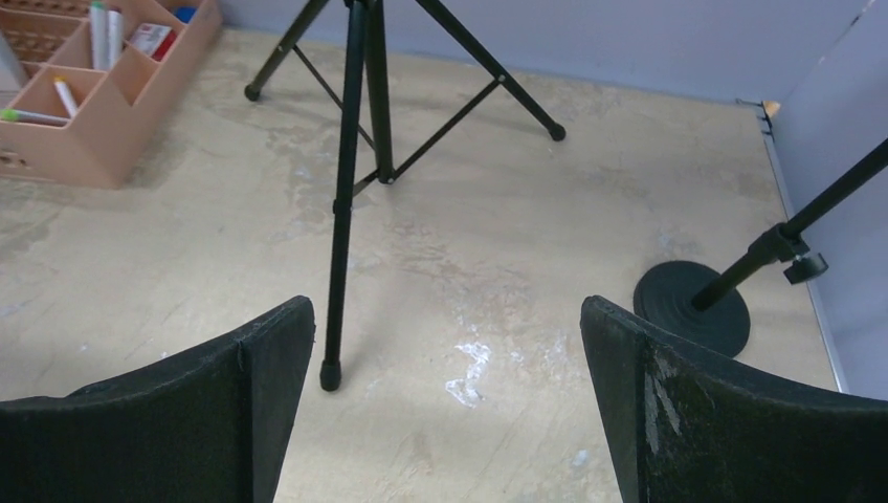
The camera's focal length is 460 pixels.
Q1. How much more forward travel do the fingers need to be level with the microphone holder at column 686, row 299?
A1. 16.4 cm

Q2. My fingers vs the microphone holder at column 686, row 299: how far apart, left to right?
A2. 23.1 cm right

